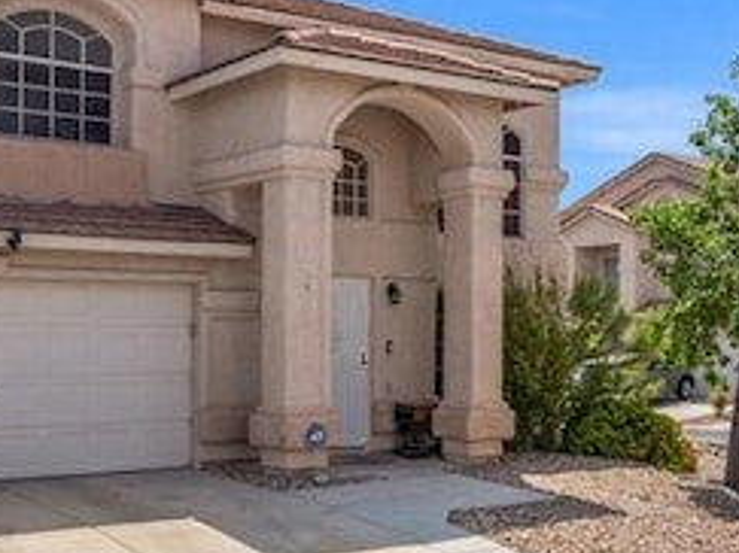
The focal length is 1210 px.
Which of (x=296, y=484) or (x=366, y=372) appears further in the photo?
(x=366, y=372)

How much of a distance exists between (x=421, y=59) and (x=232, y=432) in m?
4.96

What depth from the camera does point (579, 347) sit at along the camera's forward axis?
16525mm

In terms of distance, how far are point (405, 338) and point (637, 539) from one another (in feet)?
19.0

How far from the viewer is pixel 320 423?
1347 cm

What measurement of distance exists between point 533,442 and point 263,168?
536cm

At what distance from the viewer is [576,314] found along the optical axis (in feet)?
55.8

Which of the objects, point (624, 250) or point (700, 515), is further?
point (624, 250)

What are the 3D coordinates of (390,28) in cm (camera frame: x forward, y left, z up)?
(1832, -29, 368)

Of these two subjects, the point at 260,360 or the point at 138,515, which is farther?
the point at 260,360

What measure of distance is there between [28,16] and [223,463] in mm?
5726

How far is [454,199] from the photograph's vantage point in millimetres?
15371

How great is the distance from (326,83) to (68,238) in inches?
134

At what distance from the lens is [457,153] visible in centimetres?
1533

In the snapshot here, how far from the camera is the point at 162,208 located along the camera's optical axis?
14.5 meters

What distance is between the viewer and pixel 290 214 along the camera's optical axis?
13411 mm

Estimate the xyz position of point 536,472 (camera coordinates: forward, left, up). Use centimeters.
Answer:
(1437, -194, -231)

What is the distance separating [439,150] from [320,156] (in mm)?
2568

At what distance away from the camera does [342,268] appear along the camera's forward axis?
15884 mm

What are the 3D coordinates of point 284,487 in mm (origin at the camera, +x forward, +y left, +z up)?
(12807, 915, -2252)

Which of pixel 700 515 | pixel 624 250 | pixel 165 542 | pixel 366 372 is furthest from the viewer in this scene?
pixel 624 250

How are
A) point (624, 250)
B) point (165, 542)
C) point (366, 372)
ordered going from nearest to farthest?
point (165, 542), point (366, 372), point (624, 250)

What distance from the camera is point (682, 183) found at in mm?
36771
